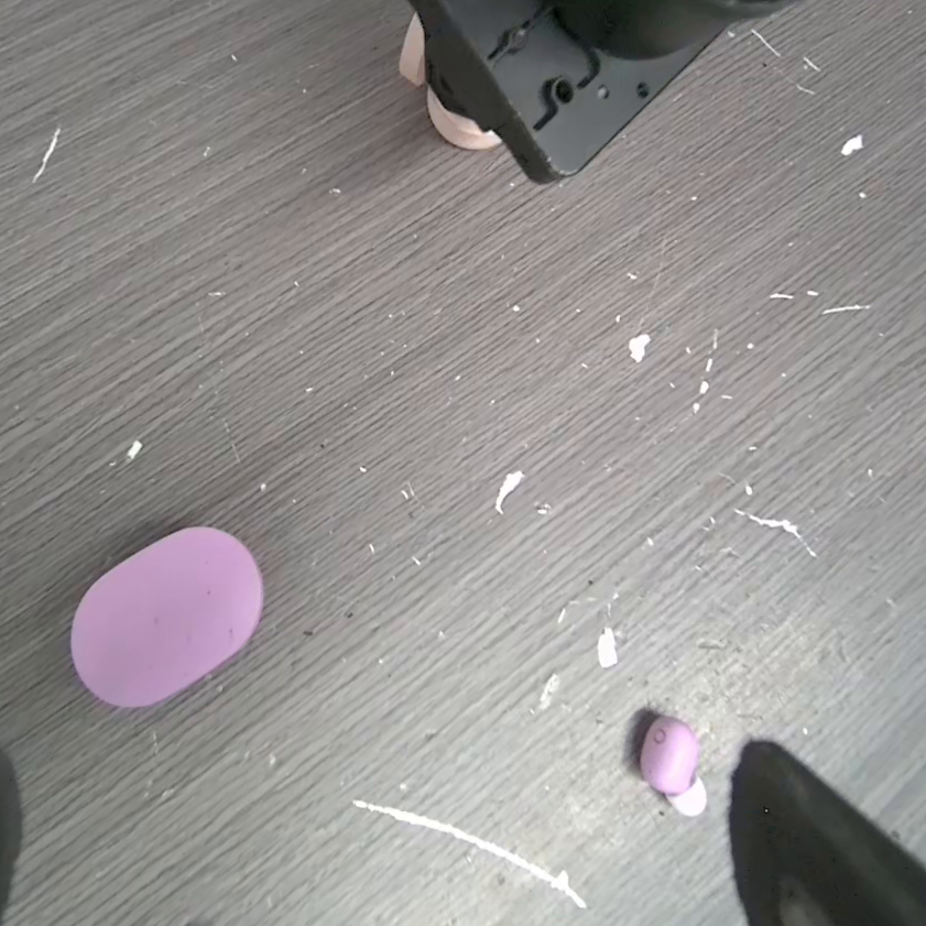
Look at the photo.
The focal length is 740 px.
(1) narrower than 2 cm, the lilac-purple case at pixel <165, 616>? Return a boolean.
Solution: False
(2) Let me know the depth of the lilac-purple case at pixel <165, 616>. (in cm)
Solution: Around 22.5 cm.
